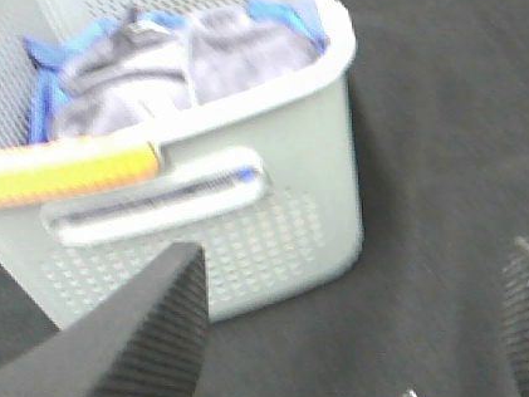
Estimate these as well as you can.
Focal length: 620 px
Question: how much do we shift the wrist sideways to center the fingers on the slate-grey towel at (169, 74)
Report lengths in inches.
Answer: left 5.3 inches

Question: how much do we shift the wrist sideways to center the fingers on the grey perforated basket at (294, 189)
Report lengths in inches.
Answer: left 1.3 inches

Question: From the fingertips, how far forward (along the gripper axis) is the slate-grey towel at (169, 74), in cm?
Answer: 35.7 centimeters

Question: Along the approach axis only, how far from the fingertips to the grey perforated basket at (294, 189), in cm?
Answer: 23.7 centimeters

